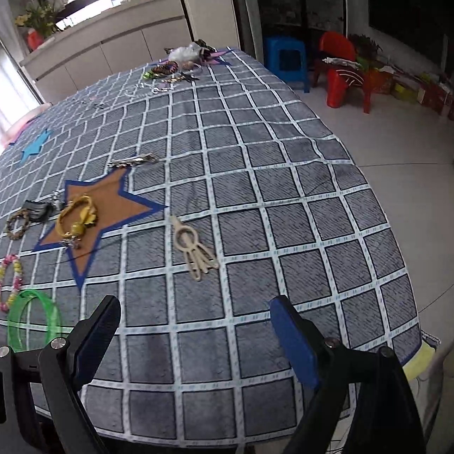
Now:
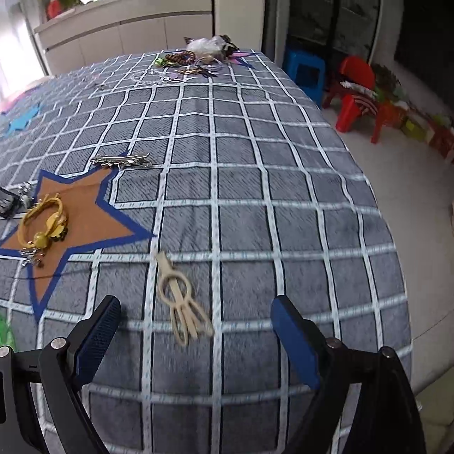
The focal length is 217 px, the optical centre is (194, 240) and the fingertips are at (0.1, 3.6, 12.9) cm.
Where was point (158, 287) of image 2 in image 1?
[174, 240]
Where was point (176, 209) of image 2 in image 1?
[180, 186]
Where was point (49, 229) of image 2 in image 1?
[83, 219]
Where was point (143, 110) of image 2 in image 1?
[142, 119]
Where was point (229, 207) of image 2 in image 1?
[219, 177]
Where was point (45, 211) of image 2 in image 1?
[76, 208]
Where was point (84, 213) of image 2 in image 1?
[110, 203]
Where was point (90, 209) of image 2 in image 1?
[114, 199]
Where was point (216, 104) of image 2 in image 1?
[201, 103]
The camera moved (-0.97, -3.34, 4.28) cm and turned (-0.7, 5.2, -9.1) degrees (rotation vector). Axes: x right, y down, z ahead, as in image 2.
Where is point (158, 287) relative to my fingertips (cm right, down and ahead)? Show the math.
In image 1: (174, 240)
Lens distortion: small
With the camera's turn undone = (174, 240) rotated by (0.7, -5.2, 9.1) degrees = (154, 233)
Disparity in y = 233 − 287 = -54 px
Pixels from centre = 233 − 240 = -7 px
Depth = (focal length × move down − pixels from centre × move ahead) / disparity = (217 × (-3.34) − (-7) × 4.28) / (-54) = (-724.78 − (-29.96)) / (-54) = -694.82 / (-54) = 12.9 cm
Right of the camera = (x − centre x) × depth / focal length = (158 − 194) × 12.9 / 217 = -2.1 cm
Down from the camera = (y − centre y) × depth / focal length = (287 − 240) × 12.9 / 217 = 2.8 cm
Offset = (right, down, depth) − fingertips = (-2.1, 2.8, 12.9) − (0.1, 3.6, 12.9) = (-2.2, -0.8, 0.0) cm
Between the fingers? maybe
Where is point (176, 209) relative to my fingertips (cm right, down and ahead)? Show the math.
In image 1: (180, 186)
Lens distortion: small
With the camera's turn undone = (180, 186) rotated by (0.7, -5.2, 9.1) degrees = (169, 180)
Disparity in y = 180 − 209 = -29 px
Pixels from centre = 180 − 240 = -60 px
Depth = (focal length × move down − pixels from centre × move ahead) / disparity = (217 × (-3.34) − (-60) × 4.28) / (-29) = (-724.78 − (-256.8)) / (-29) = -467.98 / (-29) = 16.1 cm
Right of the camera = (x − centre x) × depth / focal length = (176 − 194) × 16.1 / 217 = -1.3 cm
Down from the camera = (y − centre y) × depth / focal length = (209 − 240) × 16.1 / 217 = -2.3 cm
Offset = (right, down, depth) − fingertips = (-1.3, -2.3, 16.1) − (0.1, 3.6, 12.9) = (-1.4, -5.9, 3.2) cm
Between the fingers? no
